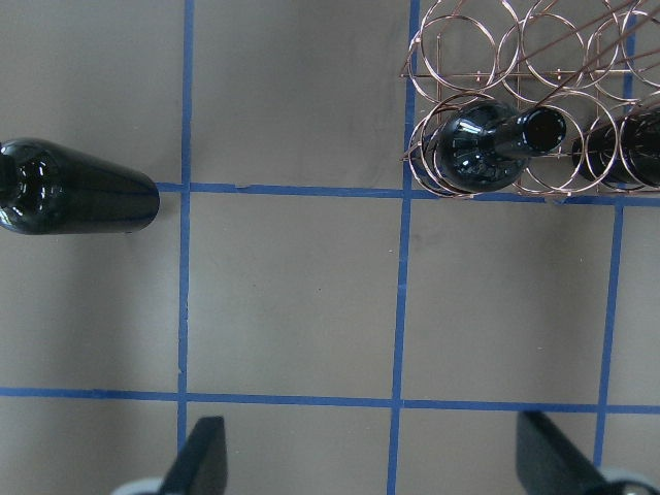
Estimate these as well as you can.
Q: Range to the spot at (98, 28) in centimetres? Tell me briefly.
A: Close to 51.0cm.
Q: Range to the spot at (100, 76) in centimetres? Tell me briefly.
A: Close to 51.5cm.
Q: Range to the spot at (530, 400) in centimetres? Tell me briefly.
A: Close to 54.7cm.
Q: Range to the spot at (219, 28) in centimetres? Tell me briefly.
A: Close to 51.1cm.
Q: Range to the spot at (514, 277) in centimetres? Tell me briefly.
A: Close to 53.5cm.
Q: Range to the spot at (631, 391) in centimetres? Tell me briefly.
A: Close to 54.7cm.
Q: How far away from the viewer does the spot at (600, 51) sit in centimetres? Tell me briefly.
A: It's roughly 51.9cm from the lens.
